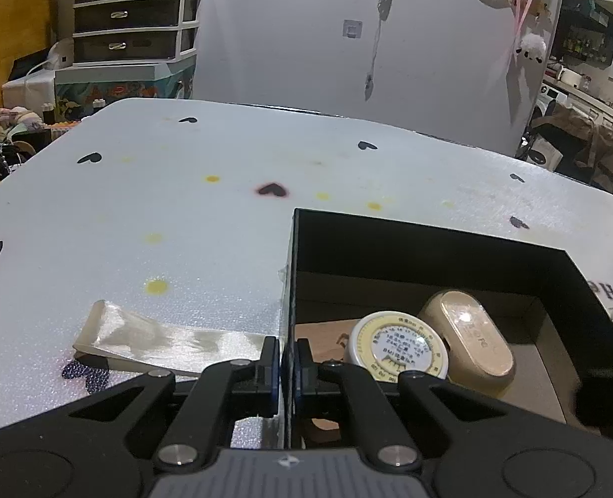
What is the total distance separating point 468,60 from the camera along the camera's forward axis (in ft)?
3.122

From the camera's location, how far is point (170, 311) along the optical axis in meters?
0.208

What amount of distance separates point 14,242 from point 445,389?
302mm

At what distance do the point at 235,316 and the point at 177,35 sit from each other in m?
0.856

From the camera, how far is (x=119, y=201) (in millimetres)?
291

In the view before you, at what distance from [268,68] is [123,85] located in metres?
0.438

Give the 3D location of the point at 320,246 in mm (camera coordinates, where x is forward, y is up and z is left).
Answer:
(206, 1, -8)

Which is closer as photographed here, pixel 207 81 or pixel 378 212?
pixel 378 212

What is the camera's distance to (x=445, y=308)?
0.190 meters

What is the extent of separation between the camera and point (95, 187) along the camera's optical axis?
0.996ft

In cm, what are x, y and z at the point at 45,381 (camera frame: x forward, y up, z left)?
(14.9, -6.8, 13.5)

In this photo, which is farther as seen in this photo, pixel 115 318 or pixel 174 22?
pixel 174 22

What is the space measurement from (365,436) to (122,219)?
10.58 inches

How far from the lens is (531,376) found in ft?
0.669

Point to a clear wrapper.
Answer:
[159, 337]

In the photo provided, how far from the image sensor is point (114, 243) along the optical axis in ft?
0.813

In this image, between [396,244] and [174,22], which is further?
[174,22]

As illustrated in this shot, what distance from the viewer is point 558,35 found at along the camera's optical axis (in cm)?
229.1
